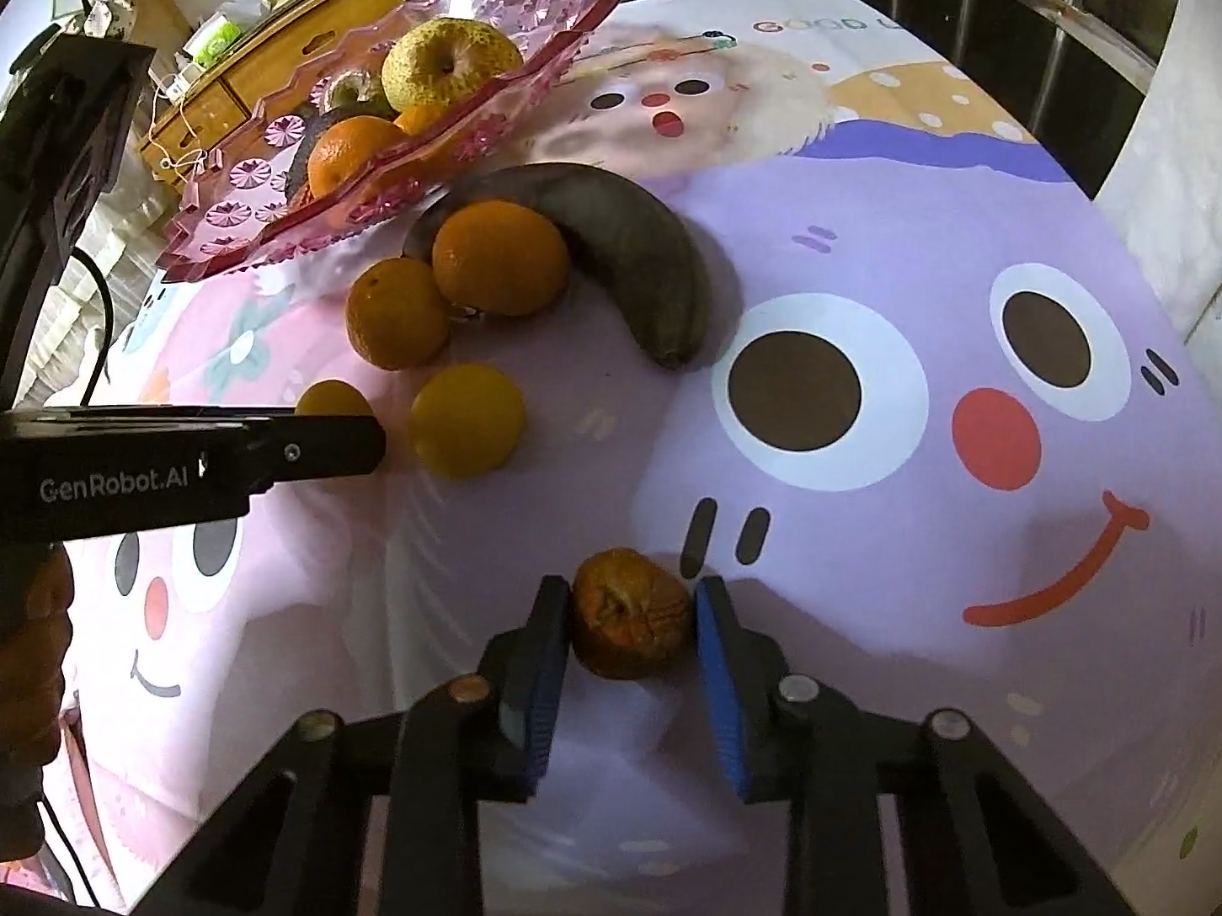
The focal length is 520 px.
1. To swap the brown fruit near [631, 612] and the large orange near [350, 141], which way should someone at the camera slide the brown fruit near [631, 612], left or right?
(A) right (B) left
B
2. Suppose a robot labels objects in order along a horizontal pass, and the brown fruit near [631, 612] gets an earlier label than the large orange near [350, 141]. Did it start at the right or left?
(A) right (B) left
A
